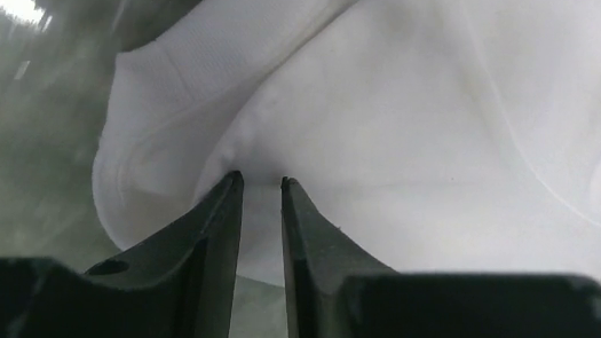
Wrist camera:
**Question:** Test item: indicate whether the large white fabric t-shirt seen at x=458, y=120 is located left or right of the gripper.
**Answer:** right

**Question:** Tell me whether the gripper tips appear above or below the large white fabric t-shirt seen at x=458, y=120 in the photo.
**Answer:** below

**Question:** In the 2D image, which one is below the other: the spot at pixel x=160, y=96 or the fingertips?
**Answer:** the fingertips

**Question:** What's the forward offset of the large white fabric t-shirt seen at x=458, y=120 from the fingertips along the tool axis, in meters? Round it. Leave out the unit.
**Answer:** 0.03

